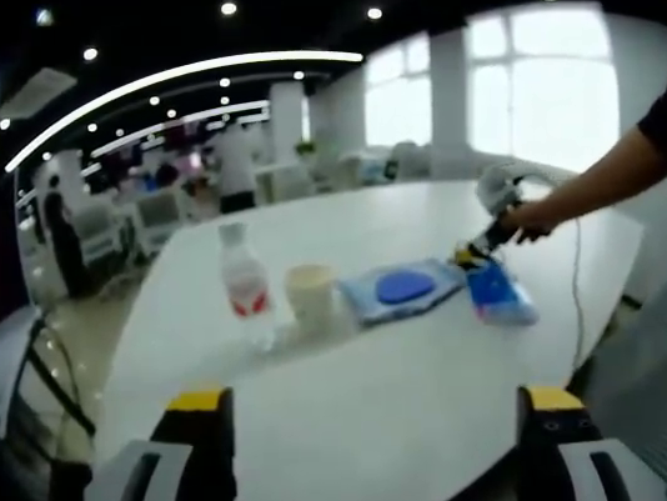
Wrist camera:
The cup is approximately 58 millimetres in width.
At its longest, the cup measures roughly 99 millimetres.
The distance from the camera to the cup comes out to 337 millimetres.
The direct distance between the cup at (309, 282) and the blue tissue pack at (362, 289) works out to 124 millimetres.
